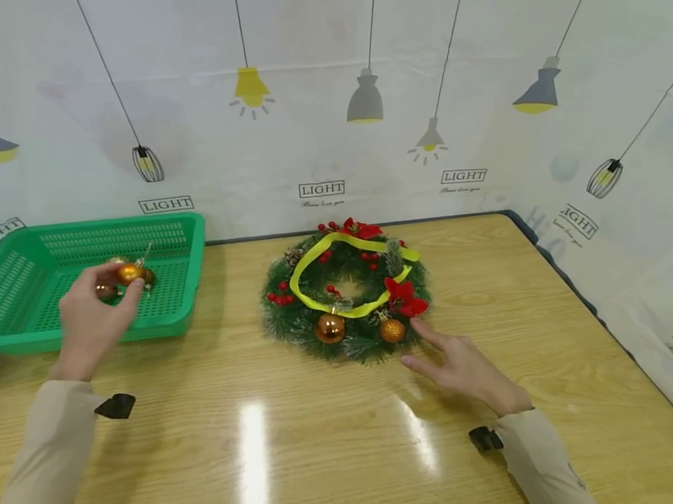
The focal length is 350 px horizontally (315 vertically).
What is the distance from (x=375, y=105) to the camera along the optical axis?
604 mm

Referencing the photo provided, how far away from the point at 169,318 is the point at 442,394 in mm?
413

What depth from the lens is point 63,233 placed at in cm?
64.1

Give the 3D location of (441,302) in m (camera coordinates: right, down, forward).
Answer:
(0.184, 0.099, 0.625)

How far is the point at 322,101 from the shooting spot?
57.7 centimetres

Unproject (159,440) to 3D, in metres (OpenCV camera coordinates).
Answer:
(-0.236, 0.278, 0.460)

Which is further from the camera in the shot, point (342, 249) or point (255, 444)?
point (342, 249)

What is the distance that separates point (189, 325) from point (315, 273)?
0.236 metres

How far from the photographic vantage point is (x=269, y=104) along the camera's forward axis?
1.842ft

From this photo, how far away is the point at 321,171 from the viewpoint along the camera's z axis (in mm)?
672

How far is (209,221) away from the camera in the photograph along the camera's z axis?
27.07 inches

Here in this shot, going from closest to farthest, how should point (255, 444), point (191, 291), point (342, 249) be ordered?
point (255, 444) → point (191, 291) → point (342, 249)

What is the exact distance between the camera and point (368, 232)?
651mm

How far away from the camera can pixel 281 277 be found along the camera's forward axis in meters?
0.597

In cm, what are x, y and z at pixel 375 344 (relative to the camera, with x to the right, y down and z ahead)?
(6.0, 15.8, 53.9)

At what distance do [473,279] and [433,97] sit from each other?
1.204 feet

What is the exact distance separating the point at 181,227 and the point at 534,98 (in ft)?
2.218

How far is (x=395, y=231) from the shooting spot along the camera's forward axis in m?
0.762

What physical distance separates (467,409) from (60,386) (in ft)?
1.632

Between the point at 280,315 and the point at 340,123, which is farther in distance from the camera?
the point at 340,123

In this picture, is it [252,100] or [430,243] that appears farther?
[430,243]

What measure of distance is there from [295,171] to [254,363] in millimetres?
383

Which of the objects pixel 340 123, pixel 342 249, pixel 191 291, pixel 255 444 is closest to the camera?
pixel 255 444
